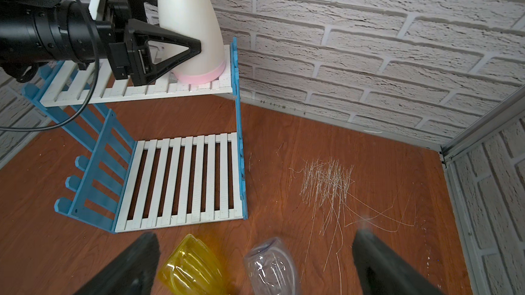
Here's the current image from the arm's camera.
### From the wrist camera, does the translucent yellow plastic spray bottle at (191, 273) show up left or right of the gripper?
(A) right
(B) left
(B) left

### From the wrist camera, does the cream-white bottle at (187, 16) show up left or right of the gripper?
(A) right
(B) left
(B) left

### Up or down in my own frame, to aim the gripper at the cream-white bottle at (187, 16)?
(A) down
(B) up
(B) up

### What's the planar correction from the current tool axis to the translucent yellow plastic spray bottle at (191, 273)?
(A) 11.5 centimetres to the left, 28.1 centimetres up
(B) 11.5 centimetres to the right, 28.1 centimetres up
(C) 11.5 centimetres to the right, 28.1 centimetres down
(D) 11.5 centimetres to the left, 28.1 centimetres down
(D) 11.5 centimetres to the left, 28.1 centimetres down

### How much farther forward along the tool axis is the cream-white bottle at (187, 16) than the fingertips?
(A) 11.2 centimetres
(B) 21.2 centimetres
(B) 21.2 centimetres

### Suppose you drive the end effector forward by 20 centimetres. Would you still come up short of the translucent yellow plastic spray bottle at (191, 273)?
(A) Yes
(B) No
(B) No

